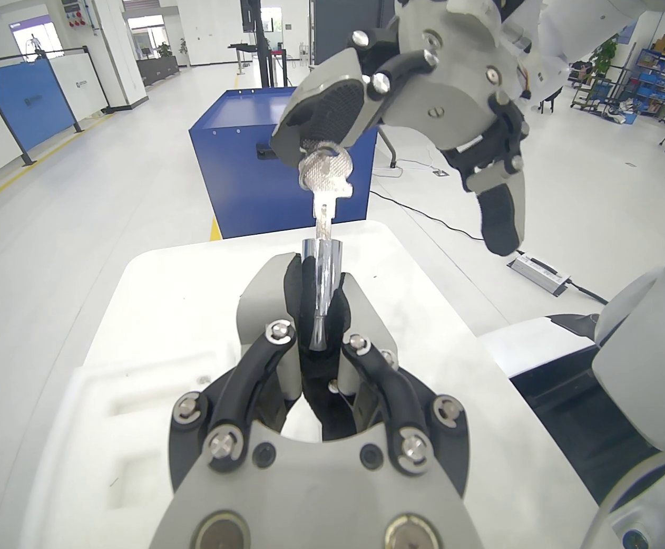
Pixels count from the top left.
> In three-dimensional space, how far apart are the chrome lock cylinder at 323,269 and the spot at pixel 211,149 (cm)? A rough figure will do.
Close to 56 centimeters.
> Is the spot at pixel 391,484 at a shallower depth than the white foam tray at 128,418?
yep
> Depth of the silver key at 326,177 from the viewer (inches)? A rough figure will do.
Close to 5 inches.
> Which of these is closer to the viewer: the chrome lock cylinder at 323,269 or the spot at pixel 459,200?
the chrome lock cylinder at 323,269
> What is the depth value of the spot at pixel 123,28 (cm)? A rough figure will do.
Around 386 centimeters.
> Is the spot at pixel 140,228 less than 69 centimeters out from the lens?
nope
